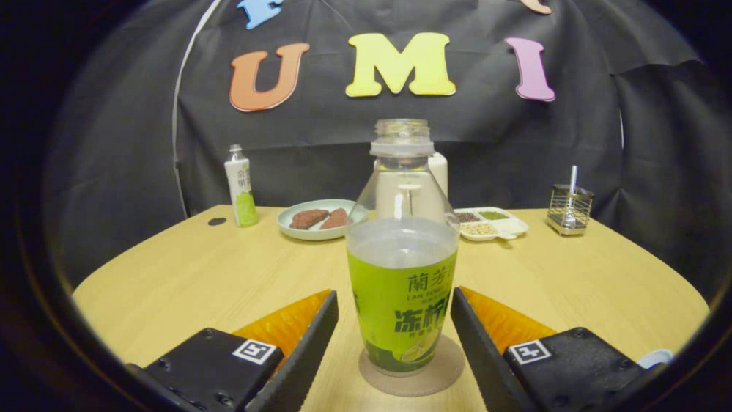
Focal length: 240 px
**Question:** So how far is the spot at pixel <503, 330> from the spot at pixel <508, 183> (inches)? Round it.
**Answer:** 27 in

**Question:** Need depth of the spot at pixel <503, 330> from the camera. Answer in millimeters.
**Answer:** 82 mm

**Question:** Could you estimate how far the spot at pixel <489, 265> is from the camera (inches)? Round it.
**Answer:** 12 in

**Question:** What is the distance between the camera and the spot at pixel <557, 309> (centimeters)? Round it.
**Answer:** 18 cm

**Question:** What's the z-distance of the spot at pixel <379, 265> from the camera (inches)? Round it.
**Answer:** 4 in

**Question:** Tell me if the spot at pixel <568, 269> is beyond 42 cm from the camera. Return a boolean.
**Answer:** false

